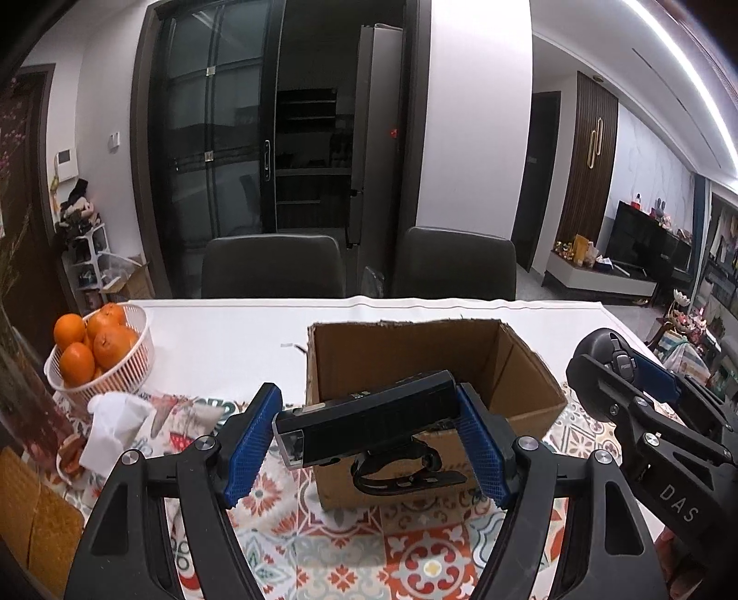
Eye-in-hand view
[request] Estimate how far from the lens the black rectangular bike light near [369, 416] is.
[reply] 95 millimetres
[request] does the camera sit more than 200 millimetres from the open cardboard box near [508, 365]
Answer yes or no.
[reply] Yes
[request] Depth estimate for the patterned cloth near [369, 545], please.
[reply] 222 millimetres
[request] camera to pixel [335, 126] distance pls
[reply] 2688 millimetres
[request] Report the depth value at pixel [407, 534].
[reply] 233 millimetres
